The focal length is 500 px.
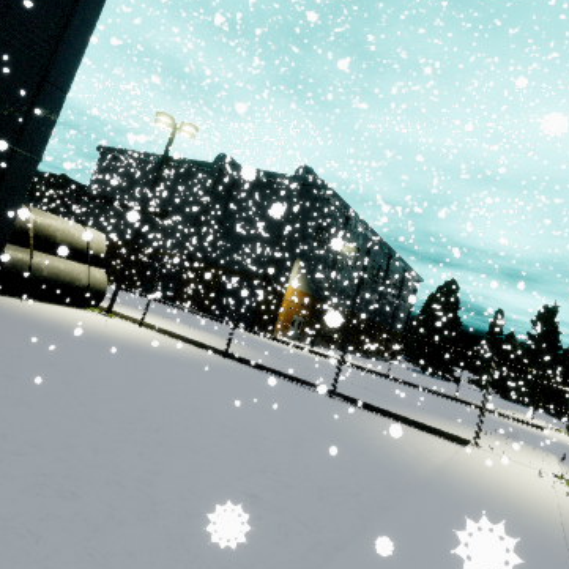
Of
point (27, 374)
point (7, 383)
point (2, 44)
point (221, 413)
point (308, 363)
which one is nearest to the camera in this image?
point (7, 383)

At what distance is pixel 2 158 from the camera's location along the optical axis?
53.4 ft

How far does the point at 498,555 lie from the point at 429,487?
9577 millimetres

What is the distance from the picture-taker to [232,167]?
174ft

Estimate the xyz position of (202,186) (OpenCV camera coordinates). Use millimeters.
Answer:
(-9063, -11196, 55536)

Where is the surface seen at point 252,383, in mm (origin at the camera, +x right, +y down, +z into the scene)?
(-1010, 3143, 17315)

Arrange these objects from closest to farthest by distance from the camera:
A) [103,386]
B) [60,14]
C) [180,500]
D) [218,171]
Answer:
[180,500] → [103,386] → [60,14] → [218,171]

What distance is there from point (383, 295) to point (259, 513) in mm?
70597

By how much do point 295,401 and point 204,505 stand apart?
9.94 m

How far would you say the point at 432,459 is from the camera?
1376cm

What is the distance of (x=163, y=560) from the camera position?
5109 millimetres

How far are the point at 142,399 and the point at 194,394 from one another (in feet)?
6.97

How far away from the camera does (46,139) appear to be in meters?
17.1

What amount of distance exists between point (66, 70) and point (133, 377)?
1131cm

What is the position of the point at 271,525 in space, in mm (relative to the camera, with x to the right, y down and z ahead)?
(-138, 2882, 6620)

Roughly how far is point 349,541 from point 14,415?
4.99 m

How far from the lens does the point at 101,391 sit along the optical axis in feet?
34.5

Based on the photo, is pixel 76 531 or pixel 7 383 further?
pixel 7 383

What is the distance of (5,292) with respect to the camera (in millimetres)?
20700

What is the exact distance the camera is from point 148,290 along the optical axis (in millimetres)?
56443

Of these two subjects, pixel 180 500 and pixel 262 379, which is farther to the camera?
pixel 262 379

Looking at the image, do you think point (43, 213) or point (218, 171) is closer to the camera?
point (43, 213)

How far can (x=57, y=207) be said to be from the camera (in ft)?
212
